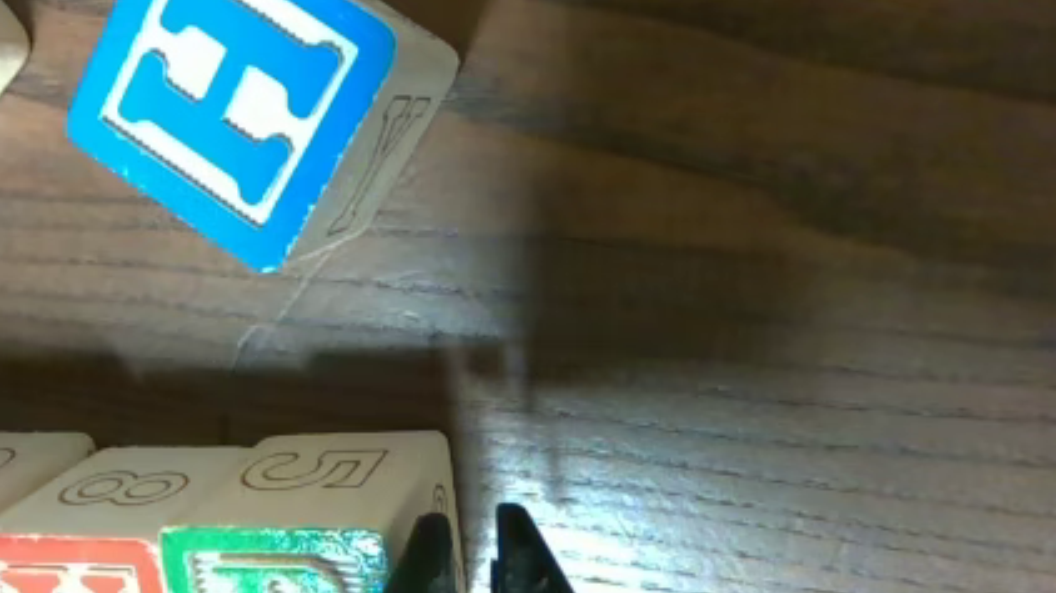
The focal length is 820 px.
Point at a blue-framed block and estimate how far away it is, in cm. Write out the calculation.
Position in the image: (133, 98)
Endpoints: (111, 20), (345, 151)
Size in the image = sqrt((345 - 111)**2 + (151 - 20)**2) = 268 px
True size ~ 3.0 cm
Distance = focal length * true size / size in the image = 820 * 3.0 / 268 = 9.2 cm
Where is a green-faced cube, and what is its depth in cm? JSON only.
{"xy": [284, 549], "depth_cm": 9.5}
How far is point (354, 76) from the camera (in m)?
0.082
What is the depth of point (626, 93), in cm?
10.6
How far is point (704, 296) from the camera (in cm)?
10.8
